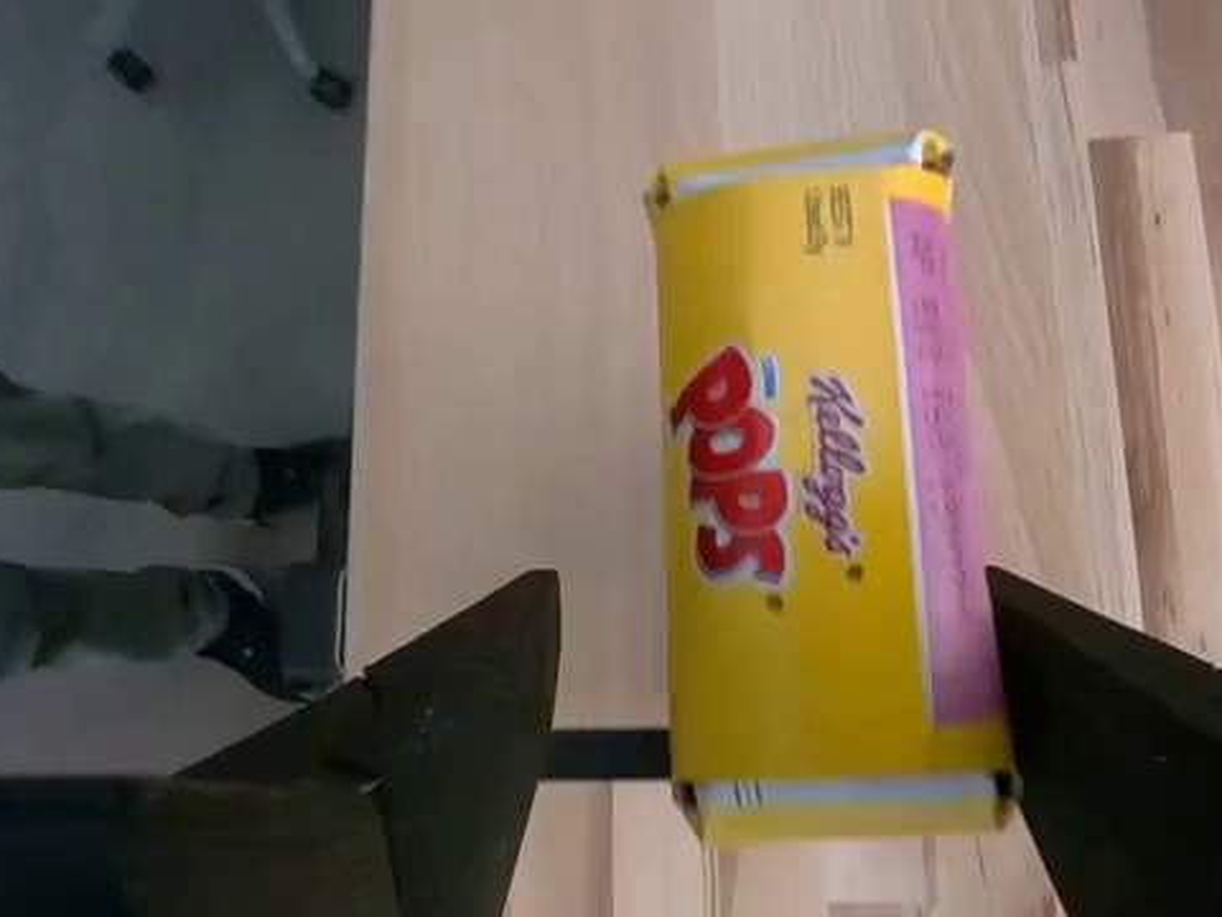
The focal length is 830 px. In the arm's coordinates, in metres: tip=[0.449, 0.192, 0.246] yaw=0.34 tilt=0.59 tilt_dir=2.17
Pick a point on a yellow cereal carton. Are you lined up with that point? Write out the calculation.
Yellow cereal carton: at (838, 711)
Spot straight below the gripper: (773, 602)
Gap right in the image: about 0.009 m
Gap up in the image: about -0.012 m
Image right, in the arm's axes = (cos(yaw), sin(yaw)) = (cos(0.34), sin(0.34)) = (0.943, 0.333)
Image up, in the arm's axes = (-sin(yaw), cos(yaw)) = (-0.333, 0.943)
Move = gap right * image right + gap up * image up = 0.009 * (0.943, 0.333) + (-0.012) * (-0.333, 0.943) = (0.012, -0.008) m
Target = tip + move = (0.449, 0.192) + (0.012, -0.008) = (0.461, 0.184) m
Distance to move = sqrt(0.012^2 + (-0.008)^2) = 0.014 m
Lined up (within 0.02 m)? 0.014 < 0.02, so yes
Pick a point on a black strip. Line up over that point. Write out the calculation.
Black strip: at (594, 752)
Spot straight below the gripper: (773, 602)
Gap right in the image: about -0.044 m
Gap up in the image: about -0.029 m
Image right, in the arm's axes = (cos(yaw), sin(yaw)) = (cos(0.34), sin(0.34)) = (0.943, 0.333)
Image up, in the arm's axes = (-sin(yaw), cos(yaw)) = (-0.333, 0.943)
Move = gap right * image right + gap up * image up = -0.044 * (0.943, 0.333) + (-0.029) * (-0.333, 0.943) = (-0.032, -0.042) m
Target = tip + move = (0.449, 0.192) + (-0.032, -0.042) = (0.417, 0.150) m
Distance to move = sqrt((-0.032)^2 + (-0.042)^2) = 0.053 m
Already lined up (within 0.02 m)? 0.053 >= 0.02, so no
